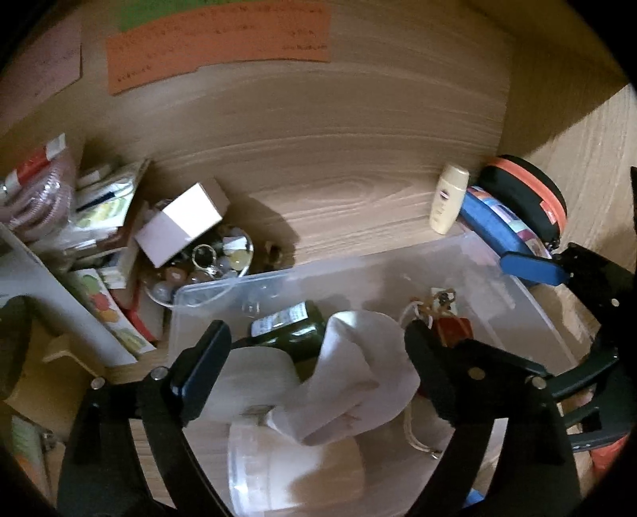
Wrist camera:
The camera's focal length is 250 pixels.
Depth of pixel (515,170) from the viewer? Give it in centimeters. approximately 24.1 cm
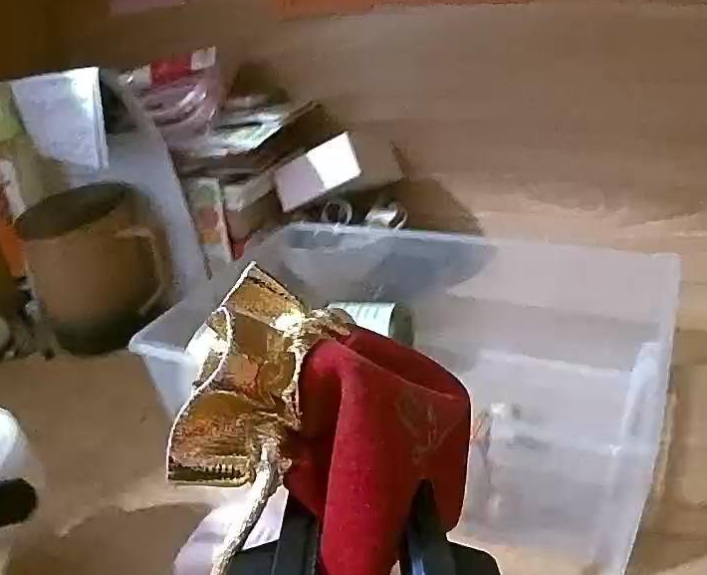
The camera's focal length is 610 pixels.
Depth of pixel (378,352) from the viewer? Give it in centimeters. approximately 11.1 cm
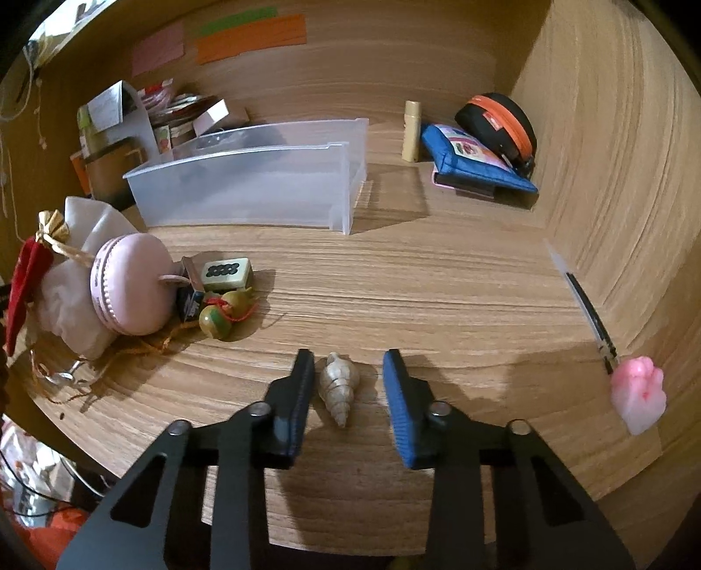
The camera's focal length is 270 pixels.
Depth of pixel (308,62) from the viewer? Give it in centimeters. approximately 31.9 cm
